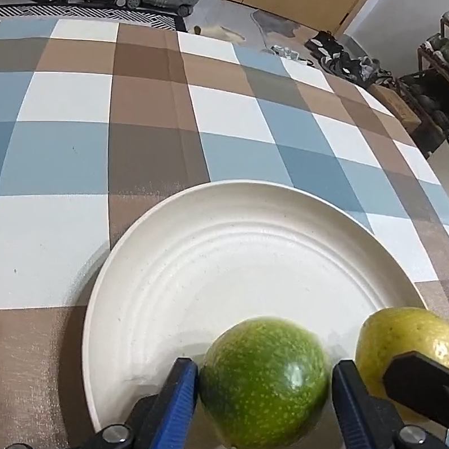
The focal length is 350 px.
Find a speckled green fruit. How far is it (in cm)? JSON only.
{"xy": [264, 373], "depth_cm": 10.3}
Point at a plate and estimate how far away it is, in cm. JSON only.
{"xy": [223, 253], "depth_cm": 18.2}
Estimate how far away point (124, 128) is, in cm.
20.0
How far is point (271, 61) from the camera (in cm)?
35.0
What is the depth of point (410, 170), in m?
0.37
